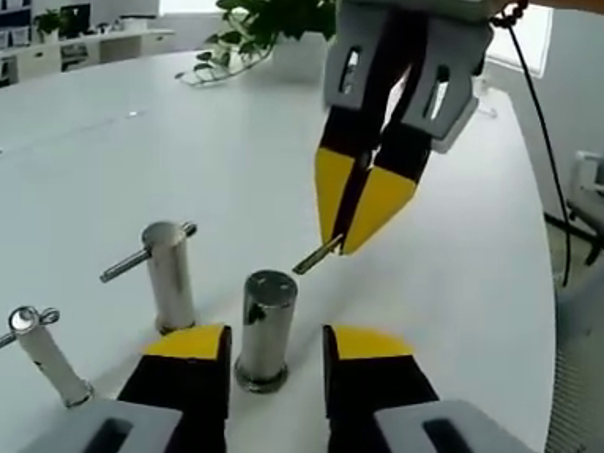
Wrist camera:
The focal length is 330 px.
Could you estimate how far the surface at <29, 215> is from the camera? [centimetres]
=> Estimated at 21.9 centimetres.
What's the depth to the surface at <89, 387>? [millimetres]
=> Somewhere near 124 millimetres.
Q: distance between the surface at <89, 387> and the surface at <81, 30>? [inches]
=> They're about 151.5 inches apart.
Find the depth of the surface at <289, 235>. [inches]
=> 10.1 inches, roughly.
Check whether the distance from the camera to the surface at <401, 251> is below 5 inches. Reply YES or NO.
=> NO.
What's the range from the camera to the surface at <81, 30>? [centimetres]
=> The camera is 248.4 centimetres from the surface at <81, 30>.
